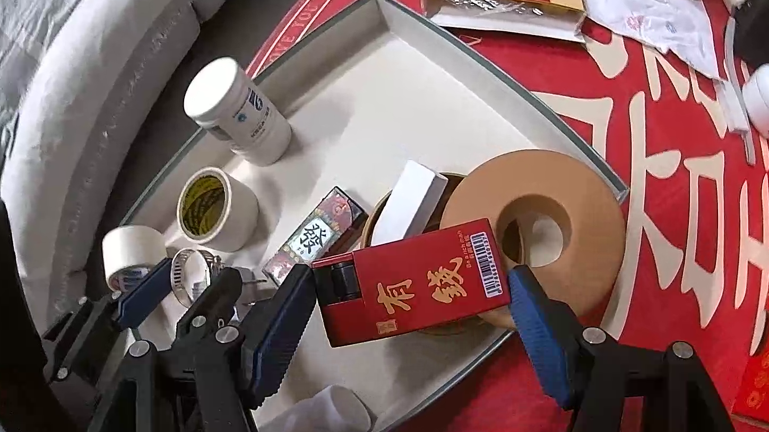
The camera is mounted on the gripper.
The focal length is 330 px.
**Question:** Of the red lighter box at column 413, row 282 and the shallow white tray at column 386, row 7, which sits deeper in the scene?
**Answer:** the shallow white tray

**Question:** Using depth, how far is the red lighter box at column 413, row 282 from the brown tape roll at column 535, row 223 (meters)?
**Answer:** about 0.070 m

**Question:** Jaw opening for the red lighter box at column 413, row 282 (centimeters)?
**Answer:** about 3.2 cm

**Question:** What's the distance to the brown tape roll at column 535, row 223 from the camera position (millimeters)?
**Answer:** about 146 mm

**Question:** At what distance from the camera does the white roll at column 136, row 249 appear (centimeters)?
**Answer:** about 14.8 cm

